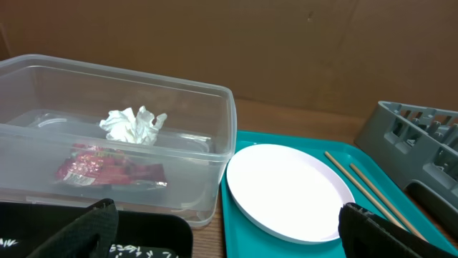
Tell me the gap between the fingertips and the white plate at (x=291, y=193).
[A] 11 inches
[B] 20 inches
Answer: A
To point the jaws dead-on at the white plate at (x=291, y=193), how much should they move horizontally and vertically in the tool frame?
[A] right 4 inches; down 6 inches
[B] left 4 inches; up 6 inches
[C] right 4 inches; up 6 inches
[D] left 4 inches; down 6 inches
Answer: A
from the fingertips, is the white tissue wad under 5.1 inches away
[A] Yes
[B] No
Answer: B
